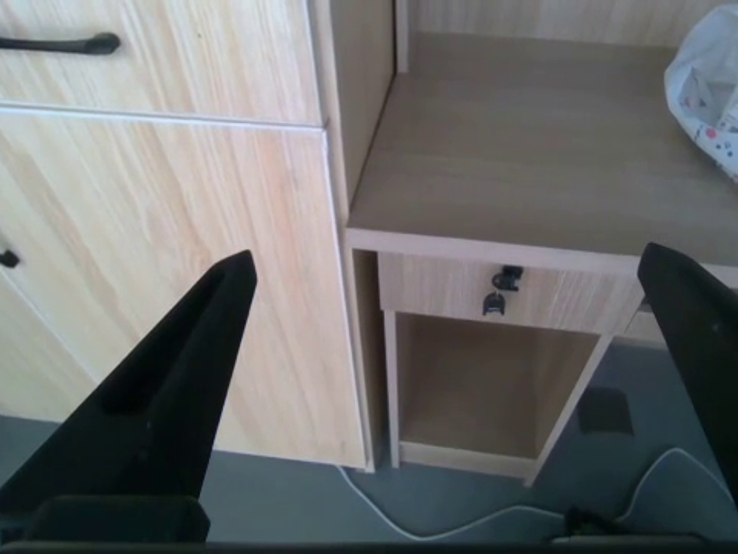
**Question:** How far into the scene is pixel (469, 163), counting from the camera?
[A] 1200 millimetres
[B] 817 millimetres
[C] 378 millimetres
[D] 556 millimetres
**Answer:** D

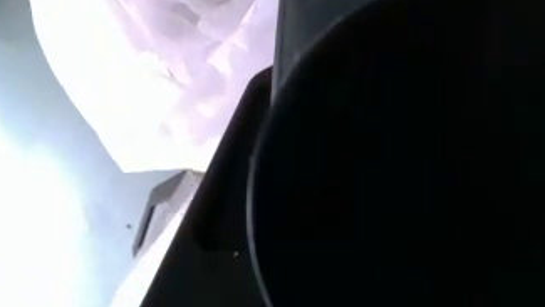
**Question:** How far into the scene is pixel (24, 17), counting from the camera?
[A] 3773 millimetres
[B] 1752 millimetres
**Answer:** B

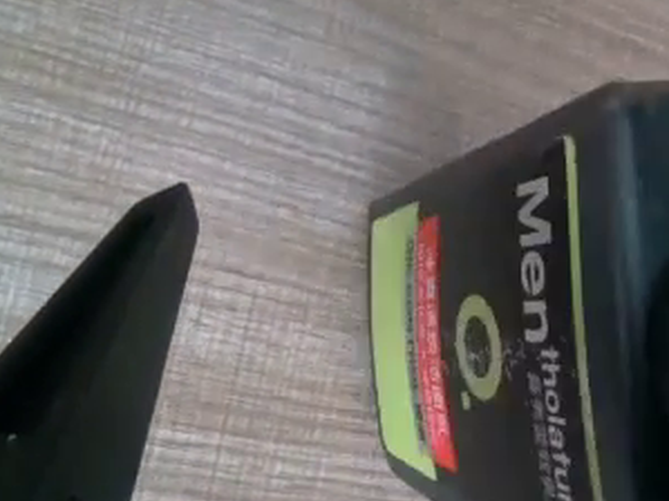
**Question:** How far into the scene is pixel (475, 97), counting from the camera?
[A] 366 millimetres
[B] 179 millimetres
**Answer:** B

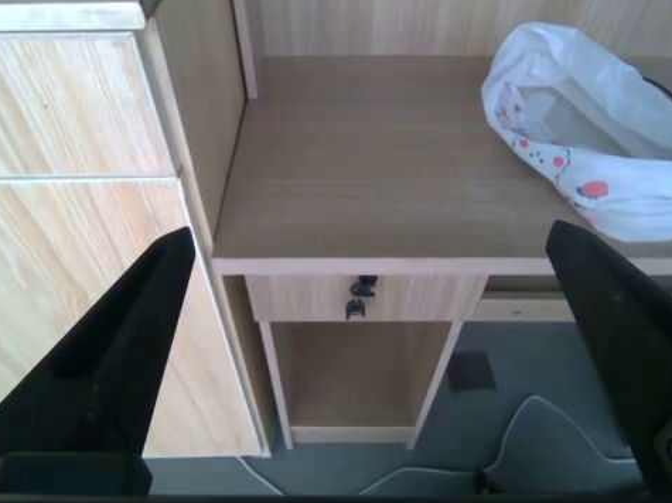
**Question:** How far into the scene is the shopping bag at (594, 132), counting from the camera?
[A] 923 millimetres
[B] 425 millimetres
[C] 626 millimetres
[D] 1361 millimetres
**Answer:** C

